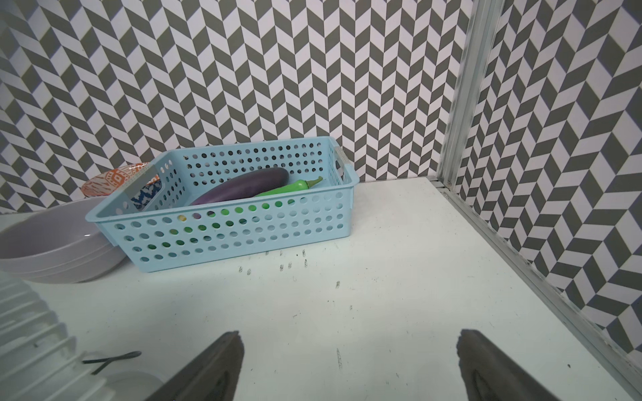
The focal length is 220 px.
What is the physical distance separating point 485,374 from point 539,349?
212 millimetres

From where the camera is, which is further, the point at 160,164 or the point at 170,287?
the point at 160,164

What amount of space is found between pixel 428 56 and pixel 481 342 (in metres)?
0.459

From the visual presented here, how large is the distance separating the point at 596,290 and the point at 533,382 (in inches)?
13.49

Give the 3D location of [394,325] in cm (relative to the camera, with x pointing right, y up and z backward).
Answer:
(6.4, -11.2, -22.6)

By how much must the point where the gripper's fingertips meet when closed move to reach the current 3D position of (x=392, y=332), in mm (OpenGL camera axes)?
(55, -65, -126)

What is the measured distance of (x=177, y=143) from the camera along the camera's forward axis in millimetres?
419

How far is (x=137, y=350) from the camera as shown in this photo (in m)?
0.209

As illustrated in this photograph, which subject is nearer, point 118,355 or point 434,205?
point 118,355

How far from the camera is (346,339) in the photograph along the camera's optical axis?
0.709 feet

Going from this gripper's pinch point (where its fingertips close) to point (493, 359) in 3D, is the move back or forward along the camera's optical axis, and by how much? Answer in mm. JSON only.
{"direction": "back", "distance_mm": 24}

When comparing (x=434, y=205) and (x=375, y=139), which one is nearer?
(x=434, y=205)

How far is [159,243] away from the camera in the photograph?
0.259 metres

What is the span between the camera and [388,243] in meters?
0.323

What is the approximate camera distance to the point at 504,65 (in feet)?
1.193

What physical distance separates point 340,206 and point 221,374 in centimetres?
23.3

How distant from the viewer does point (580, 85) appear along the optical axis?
26.4 centimetres

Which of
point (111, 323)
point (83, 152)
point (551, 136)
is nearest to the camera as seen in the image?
point (111, 323)

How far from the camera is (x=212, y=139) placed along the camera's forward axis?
42.6cm

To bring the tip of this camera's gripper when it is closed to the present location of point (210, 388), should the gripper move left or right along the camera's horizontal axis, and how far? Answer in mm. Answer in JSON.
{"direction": "left", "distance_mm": 45}

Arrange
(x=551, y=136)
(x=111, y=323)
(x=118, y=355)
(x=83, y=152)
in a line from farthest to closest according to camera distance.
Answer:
(x=83, y=152)
(x=551, y=136)
(x=111, y=323)
(x=118, y=355)

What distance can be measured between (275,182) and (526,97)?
1.355 ft

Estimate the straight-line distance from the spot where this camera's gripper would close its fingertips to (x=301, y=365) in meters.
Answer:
0.135

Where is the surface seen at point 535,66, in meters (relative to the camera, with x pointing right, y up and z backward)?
(0.285, 0.183, -0.313)

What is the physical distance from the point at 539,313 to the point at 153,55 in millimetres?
608

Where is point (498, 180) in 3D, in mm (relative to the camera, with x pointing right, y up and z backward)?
(297, 44, -398)

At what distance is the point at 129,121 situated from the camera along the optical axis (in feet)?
1.284
